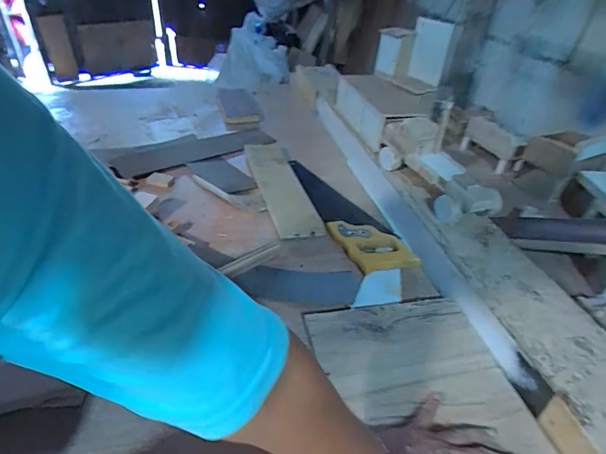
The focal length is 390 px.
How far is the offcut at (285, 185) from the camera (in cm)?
84.2
